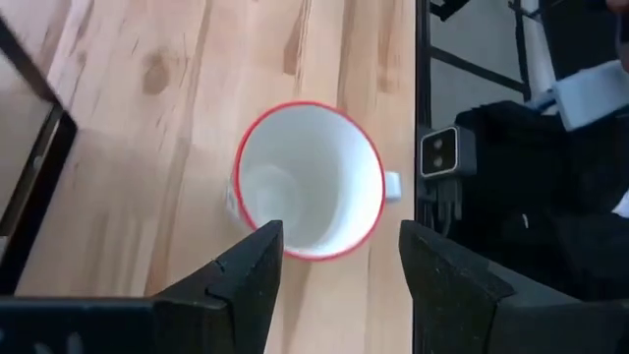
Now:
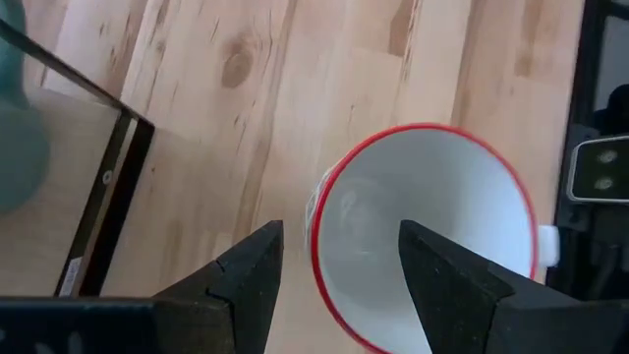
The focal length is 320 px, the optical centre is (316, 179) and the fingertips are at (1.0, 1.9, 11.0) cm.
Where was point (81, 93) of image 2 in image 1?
[11, 84]
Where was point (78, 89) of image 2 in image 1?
[11, 78]
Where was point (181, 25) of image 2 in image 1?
[102, 40]
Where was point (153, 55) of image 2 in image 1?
[74, 65]
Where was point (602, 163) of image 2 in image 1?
[436, 148]
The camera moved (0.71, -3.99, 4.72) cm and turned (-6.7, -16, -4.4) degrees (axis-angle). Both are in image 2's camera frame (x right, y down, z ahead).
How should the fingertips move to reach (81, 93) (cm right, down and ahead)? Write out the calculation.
Match in image 1: (11, 84)
Lens distortion: small
With the camera's turn undone = (11, 84) rotated by (6.7, 16, 4.4) degrees = (148, 47)
Parallax in x = 148 − 81 = 67 px
Pixels from centre = 148 − 316 = -168 px
Depth = (focal length × move right − pixels from centre × move ahead) / parallax = (320 × 0.71 − (-168) × 4.72) / 67 = (227.2 − (-792.96)) / 67 = 1020.16 / 67 = 15.2 cm
Right of the camera ≈ -11.4 cm
Down from the camera ≈ -4.1 cm
From the fingertips = (right, down, depth) − fingertips = (-11.4, -4.1, 15.2) − (1.0, 1.9, 11.0) = (-12.4, -6.0, 4.2) cm
If I closed now, would that point be between the fingertips? no
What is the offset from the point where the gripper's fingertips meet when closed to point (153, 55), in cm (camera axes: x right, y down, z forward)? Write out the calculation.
Match in image 1: (74, 65)
Lens distortion: small
With the camera's turn undone = (74, 65) rotated by (6.7, 16, 4.4) degrees = (194, 28)
Parallax in x = 194 − 153 = 41 px
Pixels from centre = 194 − 316 = -122 px
Depth = (focal length × move right − pixels from centre × move ahead) / parallax = (320 × 0.71 − (-122) × 4.72) / 41 = (227.2 − (-575.84)) / 41 = 803.04 / 41 = 19.6 cm
Right of the camera ≈ -10.1 cm
Down from the camera ≈ -7.7 cm
From the fingertips = (right, down, depth) − fingertips = (-10.1, -7.7, 19.6) − (1.0, 1.9, 11.0) = (-11.1, -9.6, 8.6) cm
If I closed now, would that point be between the fingertips? no
